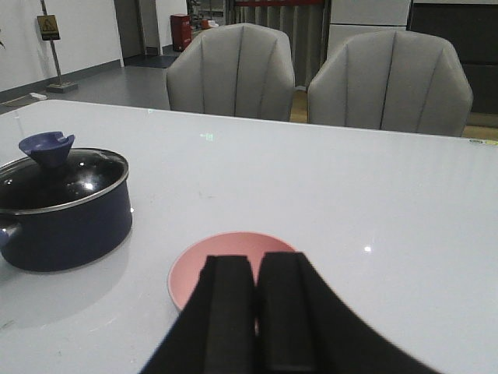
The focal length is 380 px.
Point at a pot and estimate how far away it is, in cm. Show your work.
Position in the image: (66, 212)
Endpoints: (66, 137), (66, 269)
Span in the image = 269 - 137 = 132 px
Real span ≈ 15.6 cm
Depth = focal length × real span / span in the image = 380 × 15.6 / 132 = 44.9 cm
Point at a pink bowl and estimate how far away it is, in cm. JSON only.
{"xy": [251, 245], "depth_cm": 42.4}
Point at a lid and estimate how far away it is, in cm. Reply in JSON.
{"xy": [33, 187], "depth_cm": 48.3}
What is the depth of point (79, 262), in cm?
45.1
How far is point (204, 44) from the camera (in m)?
1.411
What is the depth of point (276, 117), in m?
1.321
